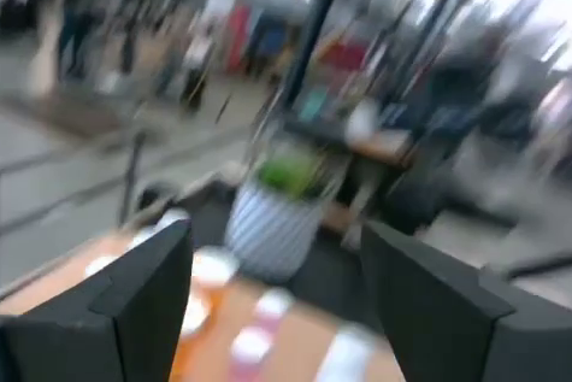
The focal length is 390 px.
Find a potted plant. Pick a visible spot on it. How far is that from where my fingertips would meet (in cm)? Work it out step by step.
Where the fingertips would meet: at (279, 236), depth ~ 11.0 cm
Potted plant: at (276, 218), depth ~ 56.0 cm
Ahead = object depth - fingertip depth = 56.0 - 11.0 = 45.0 cm
Right of the fingertips ~ 3.7 cm
Down from the fingertips ~ 5.3 cm
Straight-line distance = sqrt(ahead**2 + right**2 + down**2) = sqrt(45.0**2 + 3.7**2 + 5.3**2) = 45.5 cm
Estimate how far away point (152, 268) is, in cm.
7.5
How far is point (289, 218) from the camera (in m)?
0.56
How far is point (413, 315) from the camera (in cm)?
7.9
